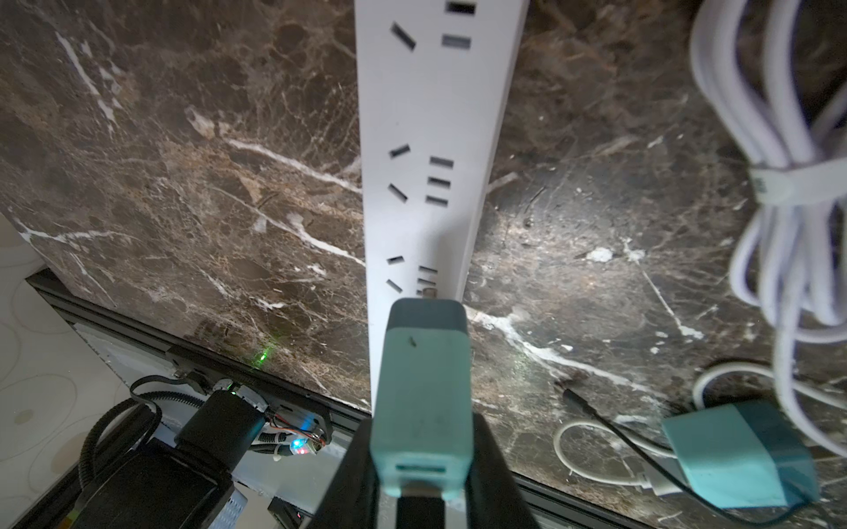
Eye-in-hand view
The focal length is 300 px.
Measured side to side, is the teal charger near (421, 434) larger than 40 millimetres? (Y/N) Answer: N
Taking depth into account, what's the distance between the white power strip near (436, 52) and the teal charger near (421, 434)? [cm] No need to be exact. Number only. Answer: 9
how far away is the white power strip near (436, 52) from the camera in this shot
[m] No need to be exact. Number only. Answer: 0.08
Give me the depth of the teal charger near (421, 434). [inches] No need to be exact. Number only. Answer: 3
